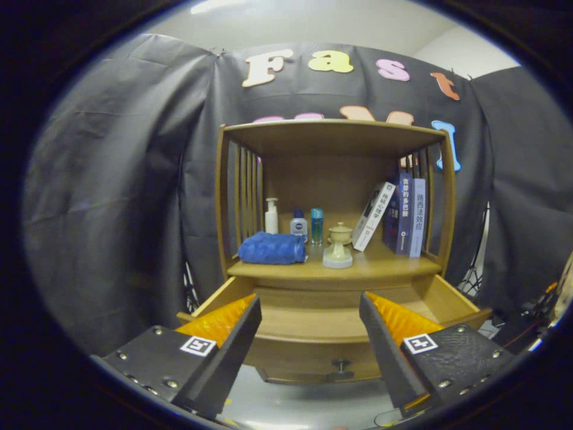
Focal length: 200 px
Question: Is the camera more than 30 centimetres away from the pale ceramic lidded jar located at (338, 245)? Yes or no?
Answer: Yes

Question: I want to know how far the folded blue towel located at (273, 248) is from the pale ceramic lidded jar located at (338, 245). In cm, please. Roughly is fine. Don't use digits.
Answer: Sixteen centimetres

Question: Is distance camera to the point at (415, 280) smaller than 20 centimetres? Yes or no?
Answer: No

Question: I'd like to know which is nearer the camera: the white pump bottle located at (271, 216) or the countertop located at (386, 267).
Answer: The countertop

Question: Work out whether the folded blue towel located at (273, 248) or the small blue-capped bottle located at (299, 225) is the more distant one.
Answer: The small blue-capped bottle

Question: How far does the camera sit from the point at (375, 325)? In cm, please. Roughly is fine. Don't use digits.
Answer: Nine centimetres

